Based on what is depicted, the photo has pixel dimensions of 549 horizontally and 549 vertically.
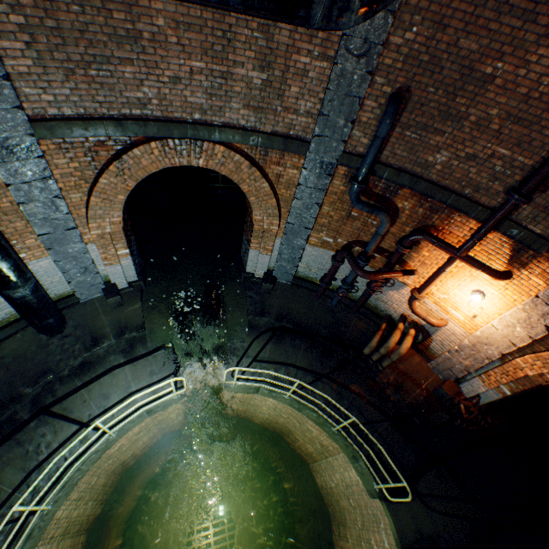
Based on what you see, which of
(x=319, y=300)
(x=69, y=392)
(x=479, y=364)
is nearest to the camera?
(x=69, y=392)

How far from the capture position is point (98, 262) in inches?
273

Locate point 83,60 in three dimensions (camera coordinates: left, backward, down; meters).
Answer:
(2.86, -4.12, -3.21)

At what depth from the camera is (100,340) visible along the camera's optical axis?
708 centimetres

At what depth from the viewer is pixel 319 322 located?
8.70 m

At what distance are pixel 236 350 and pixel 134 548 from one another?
12.1 metres

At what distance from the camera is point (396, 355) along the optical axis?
738 cm

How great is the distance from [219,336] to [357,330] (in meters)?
4.28

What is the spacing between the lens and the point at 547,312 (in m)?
5.37

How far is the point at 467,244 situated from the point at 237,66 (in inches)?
218

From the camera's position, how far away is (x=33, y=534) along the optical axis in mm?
5023

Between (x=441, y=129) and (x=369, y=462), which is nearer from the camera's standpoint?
(x=441, y=129)

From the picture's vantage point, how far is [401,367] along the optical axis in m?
8.18

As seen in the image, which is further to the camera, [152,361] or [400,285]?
[400,285]

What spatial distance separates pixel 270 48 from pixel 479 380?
875 cm

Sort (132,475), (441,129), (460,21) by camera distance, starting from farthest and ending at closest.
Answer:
(132,475), (441,129), (460,21)

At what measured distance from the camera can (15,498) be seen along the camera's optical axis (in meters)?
5.12

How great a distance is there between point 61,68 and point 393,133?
18.4ft

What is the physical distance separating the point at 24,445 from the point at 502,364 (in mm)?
10636

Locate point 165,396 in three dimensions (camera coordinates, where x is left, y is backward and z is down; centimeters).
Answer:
(266, -666, 297)

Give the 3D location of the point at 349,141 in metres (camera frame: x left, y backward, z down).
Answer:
(-1.54, -5.62, -2.72)

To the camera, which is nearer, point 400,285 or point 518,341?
point 518,341

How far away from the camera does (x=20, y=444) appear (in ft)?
18.4
